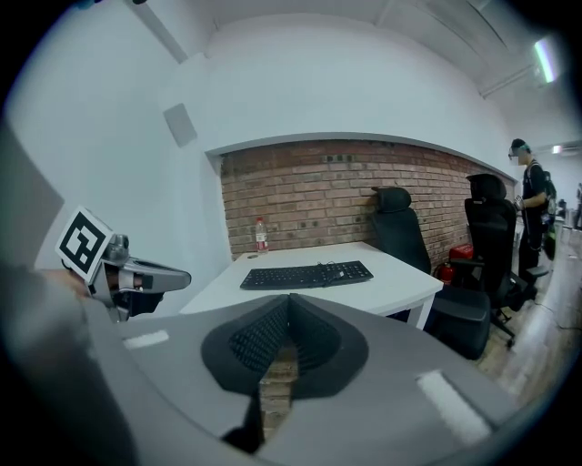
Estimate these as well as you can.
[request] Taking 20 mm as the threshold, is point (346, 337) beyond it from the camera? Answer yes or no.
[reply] yes
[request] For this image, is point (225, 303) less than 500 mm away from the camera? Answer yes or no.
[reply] yes
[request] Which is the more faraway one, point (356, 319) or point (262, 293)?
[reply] point (262, 293)
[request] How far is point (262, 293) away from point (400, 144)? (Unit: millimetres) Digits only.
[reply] 1290
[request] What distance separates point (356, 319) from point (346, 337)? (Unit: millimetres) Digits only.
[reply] 18
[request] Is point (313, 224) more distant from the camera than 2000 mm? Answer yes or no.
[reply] no
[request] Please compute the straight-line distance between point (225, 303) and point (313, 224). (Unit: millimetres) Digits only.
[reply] 652
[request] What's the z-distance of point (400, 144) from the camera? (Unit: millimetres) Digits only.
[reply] 766
